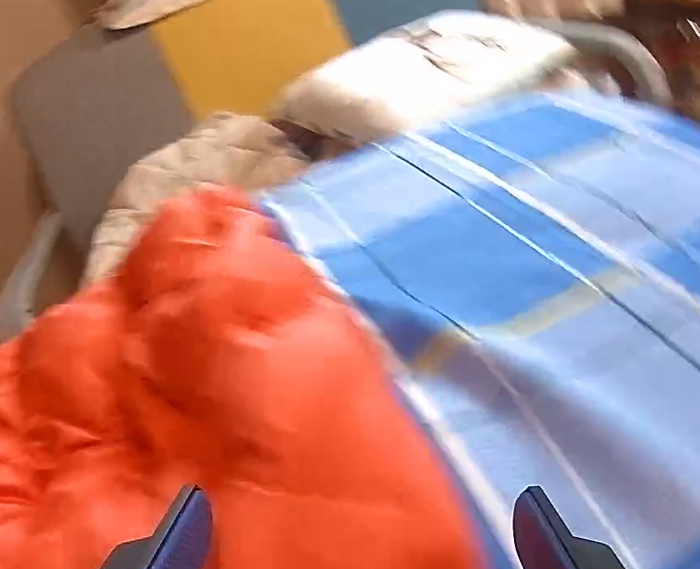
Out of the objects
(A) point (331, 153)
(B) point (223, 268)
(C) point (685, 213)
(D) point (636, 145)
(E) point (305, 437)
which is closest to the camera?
(E) point (305, 437)

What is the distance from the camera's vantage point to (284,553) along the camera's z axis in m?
0.123

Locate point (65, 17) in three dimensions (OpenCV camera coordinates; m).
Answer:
(-0.759, -0.760, 1.078)

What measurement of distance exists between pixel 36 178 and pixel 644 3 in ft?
6.538

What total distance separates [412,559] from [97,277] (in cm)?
76.7

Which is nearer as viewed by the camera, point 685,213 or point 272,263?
point 272,263

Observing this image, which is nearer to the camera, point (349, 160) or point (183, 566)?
point (183, 566)

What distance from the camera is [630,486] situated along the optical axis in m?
0.171

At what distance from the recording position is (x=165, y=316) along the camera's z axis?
204mm

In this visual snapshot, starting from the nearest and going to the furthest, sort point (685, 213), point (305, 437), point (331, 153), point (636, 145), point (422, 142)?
point (305, 437), point (685, 213), point (636, 145), point (422, 142), point (331, 153)

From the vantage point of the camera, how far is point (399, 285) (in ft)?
1.101

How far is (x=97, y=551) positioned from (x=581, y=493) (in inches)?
7.27

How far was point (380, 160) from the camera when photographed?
521 mm

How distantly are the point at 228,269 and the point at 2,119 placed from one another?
55.43 inches

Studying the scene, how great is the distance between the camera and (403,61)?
2.666ft

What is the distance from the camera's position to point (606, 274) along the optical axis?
28.3 centimetres

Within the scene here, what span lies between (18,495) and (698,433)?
30.8cm

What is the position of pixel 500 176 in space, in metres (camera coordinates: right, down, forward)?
(0.130, -0.098, 0.424)

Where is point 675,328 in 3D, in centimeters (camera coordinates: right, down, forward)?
(17.4, 1.7, 23.1)

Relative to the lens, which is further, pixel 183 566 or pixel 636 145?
pixel 636 145

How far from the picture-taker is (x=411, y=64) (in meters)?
0.804

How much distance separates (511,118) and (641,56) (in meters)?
0.527

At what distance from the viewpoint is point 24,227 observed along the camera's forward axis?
128.9 cm
